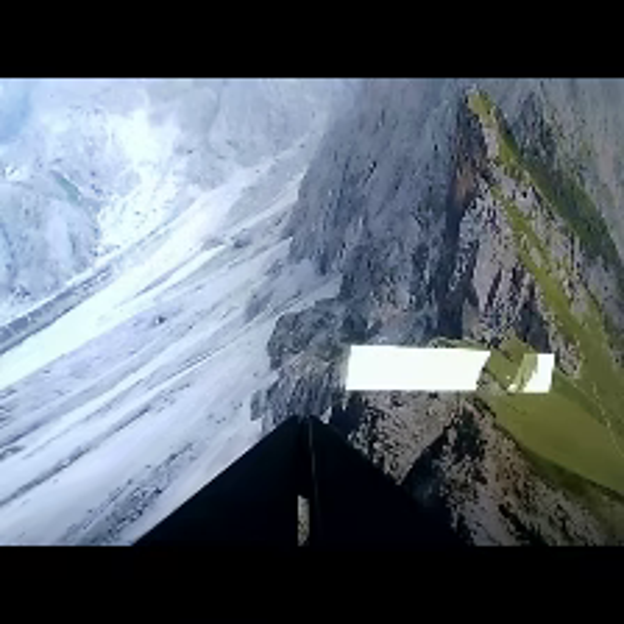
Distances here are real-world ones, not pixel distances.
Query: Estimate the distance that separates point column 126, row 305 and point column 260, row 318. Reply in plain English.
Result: approx 9.9 centimeters
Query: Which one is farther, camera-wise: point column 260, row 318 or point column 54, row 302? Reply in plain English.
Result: Point column 260, row 318.
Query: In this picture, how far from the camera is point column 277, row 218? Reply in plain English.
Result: 48.5 centimeters, roughly.
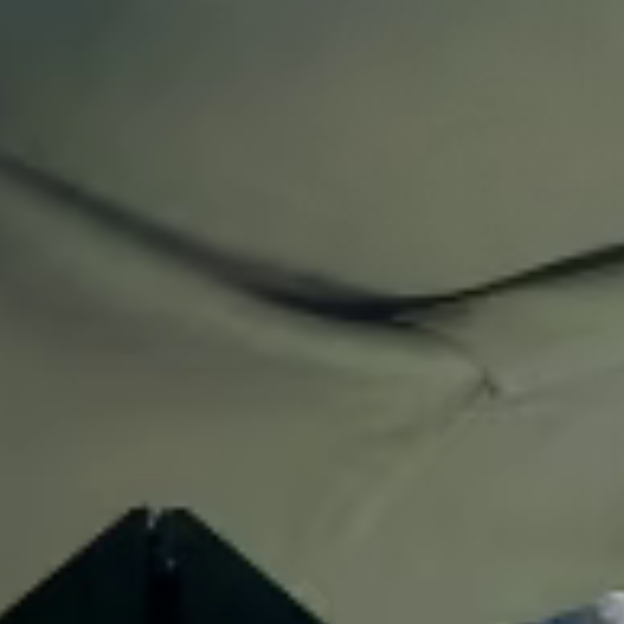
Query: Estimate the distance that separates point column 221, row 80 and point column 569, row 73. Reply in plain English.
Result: approx 9.7 centimeters
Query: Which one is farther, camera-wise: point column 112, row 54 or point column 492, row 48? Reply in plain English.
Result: Point column 492, row 48.
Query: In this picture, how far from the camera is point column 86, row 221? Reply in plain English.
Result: 31.9 centimeters, roughly.
